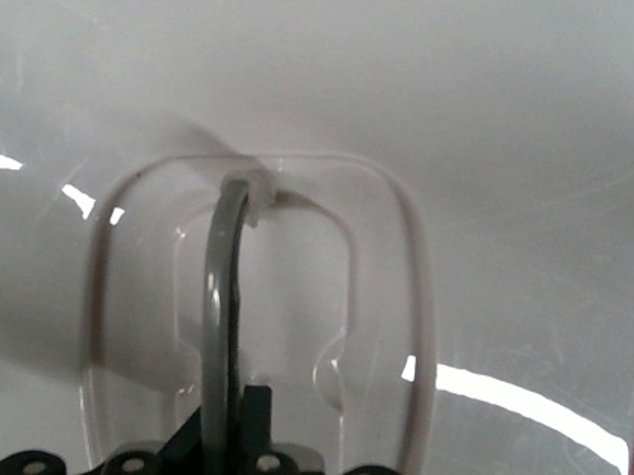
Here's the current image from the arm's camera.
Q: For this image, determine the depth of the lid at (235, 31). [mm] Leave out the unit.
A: 147
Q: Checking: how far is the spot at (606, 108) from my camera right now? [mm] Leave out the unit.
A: 169
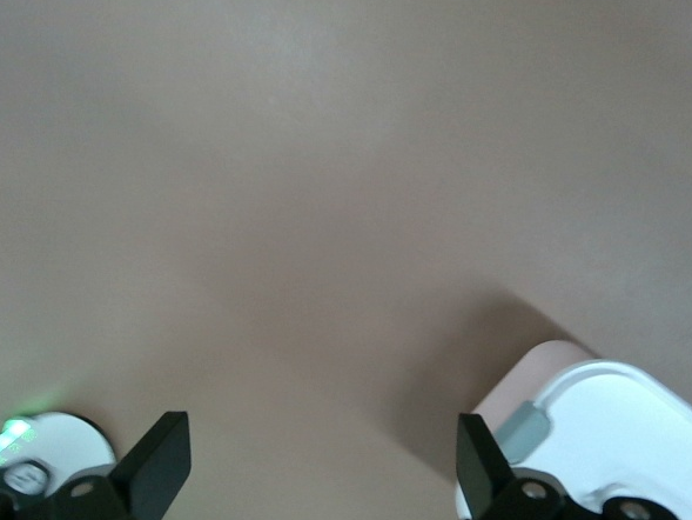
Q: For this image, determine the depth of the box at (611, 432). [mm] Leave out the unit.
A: 431
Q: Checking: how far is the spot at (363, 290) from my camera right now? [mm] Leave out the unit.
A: 584
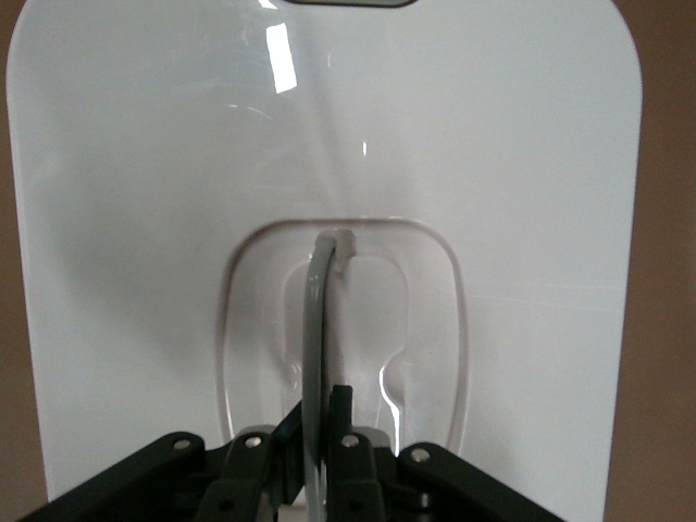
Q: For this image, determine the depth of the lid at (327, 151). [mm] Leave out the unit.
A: 154
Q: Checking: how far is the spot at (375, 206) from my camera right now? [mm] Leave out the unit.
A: 161
